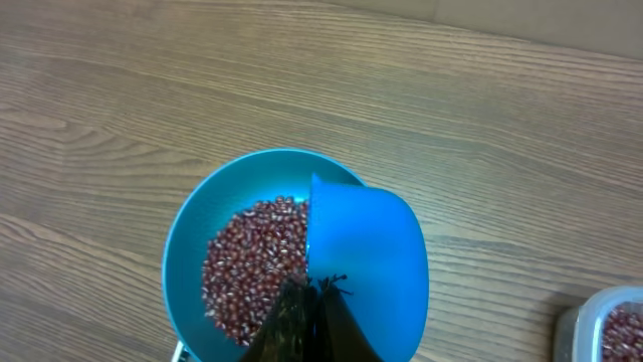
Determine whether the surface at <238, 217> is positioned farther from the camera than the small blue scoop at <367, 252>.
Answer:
yes
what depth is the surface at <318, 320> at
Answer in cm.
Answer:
around 7.7 centimeters
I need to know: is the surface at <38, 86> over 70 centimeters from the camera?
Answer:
no
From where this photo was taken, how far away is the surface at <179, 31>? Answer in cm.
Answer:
around 43.1 centimeters
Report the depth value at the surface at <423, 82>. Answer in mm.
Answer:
around 382 millimeters
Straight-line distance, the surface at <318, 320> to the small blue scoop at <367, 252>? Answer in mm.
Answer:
around 34 millimeters
